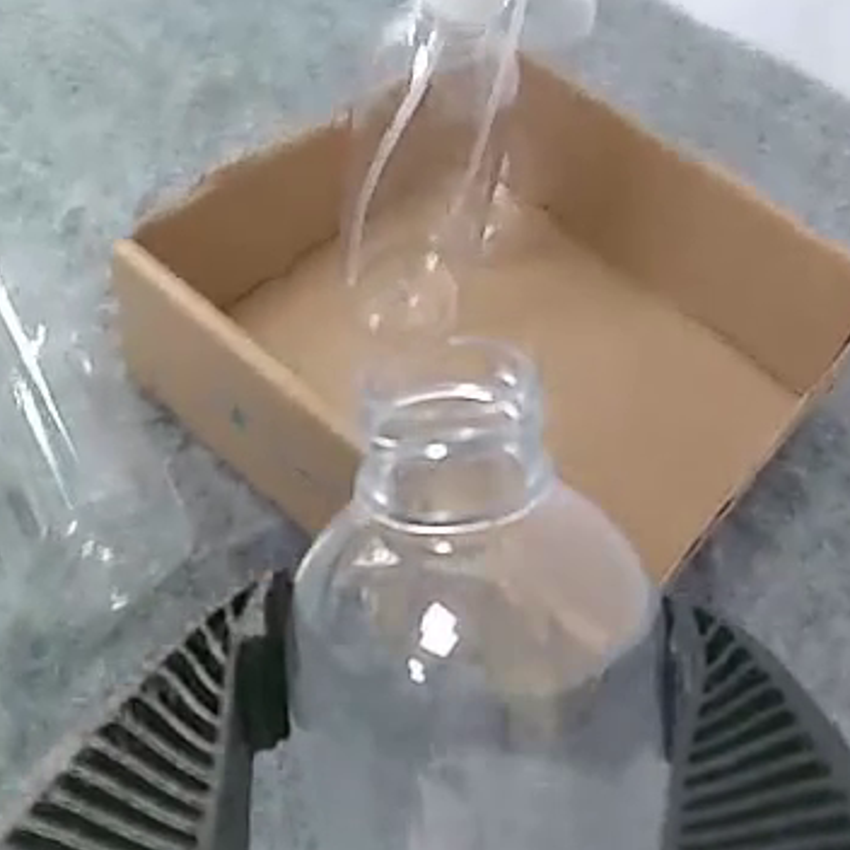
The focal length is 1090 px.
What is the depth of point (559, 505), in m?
0.127
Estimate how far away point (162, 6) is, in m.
0.409
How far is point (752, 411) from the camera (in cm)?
34.0
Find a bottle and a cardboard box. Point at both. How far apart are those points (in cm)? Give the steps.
Bottle: pixel (476, 629), depth ≈ 11.8 cm
Cardboard box: pixel (684, 319), depth ≈ 35.9 cm
Difference across the image ≈ 8.6 cm
Depth difference = 35.9 - 11.8 = 24.1 cm
Straight-line distance = √(difference across the image² + depth difference²) = √(8.6² + 24.1²) = 25.6 cm
